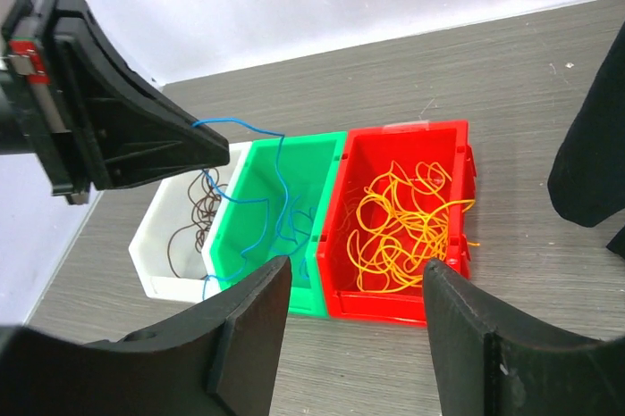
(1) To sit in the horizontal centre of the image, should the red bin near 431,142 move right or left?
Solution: left
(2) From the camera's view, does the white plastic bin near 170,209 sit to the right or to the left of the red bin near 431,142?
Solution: left
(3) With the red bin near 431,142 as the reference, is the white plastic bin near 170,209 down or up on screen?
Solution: down
